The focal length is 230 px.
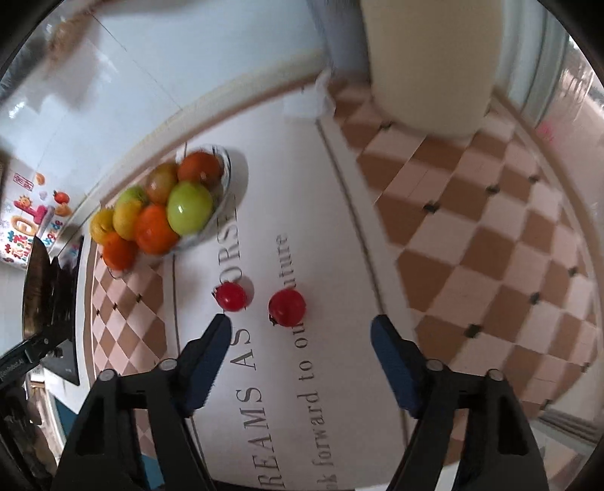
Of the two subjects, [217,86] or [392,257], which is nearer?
[392,257]

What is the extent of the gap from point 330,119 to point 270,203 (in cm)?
14.2

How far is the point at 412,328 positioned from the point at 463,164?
0.183m

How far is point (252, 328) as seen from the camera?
21.3 centimetres

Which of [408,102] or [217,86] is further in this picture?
[217,86]

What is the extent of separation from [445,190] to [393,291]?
4.64 inches

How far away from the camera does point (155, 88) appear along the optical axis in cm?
26.4

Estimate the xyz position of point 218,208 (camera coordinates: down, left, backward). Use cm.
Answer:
(-5.3, 8.9, -24.0)

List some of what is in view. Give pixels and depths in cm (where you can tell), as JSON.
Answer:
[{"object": "cream cylindrical container", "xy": [430, 64]}, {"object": "plate", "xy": [227, 161], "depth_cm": 25.5}]

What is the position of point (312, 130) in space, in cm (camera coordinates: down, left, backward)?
(-16.1, -1.6, -26.6)

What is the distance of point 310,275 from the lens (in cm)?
21.2

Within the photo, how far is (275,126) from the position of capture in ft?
0.952

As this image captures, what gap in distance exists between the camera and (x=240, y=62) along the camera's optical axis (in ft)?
0.901

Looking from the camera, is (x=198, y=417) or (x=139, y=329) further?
(x=139, y=329)

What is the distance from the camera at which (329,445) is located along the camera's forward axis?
0.158 metres

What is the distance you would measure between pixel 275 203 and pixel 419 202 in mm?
150

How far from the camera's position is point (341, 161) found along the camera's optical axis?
0.239m

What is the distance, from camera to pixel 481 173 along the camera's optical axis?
0.604ft
